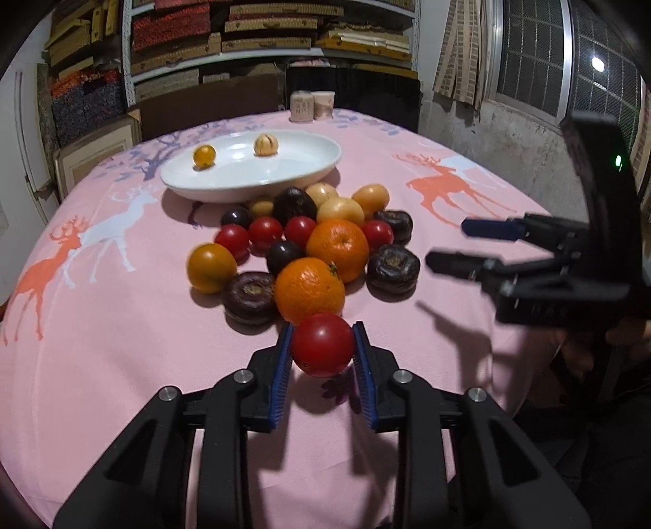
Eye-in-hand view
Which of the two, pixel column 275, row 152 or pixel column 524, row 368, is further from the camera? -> Pixel column 275, row 152.
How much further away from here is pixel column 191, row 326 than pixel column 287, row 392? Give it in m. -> Close to 0.029 meters.
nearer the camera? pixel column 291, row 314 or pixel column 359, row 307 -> It's pixel column 291, row 314.
